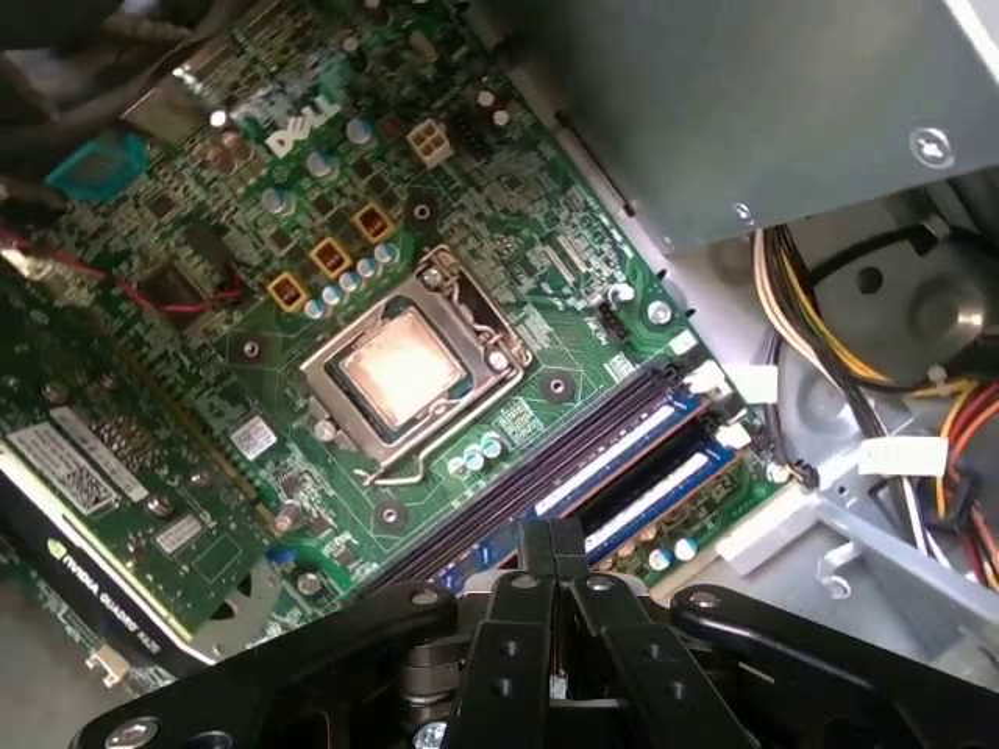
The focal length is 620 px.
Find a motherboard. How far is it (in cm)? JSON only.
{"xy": [359, 334], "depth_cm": 20.7}
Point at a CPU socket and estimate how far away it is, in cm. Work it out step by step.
Position in the image: (434, 351)
Endpoints: (345, 434), (493, 305)
Apparent size = sqrt((493 - 345)^2 + (434 - 305)^2) = 196 px
Actual size: about 6.7 cm
Depth = focal length * actual size / apparent size = 620 * 6.7 / 196 = 21.2 cm
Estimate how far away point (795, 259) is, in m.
0.205
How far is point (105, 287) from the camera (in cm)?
20.8
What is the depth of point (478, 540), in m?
0.211
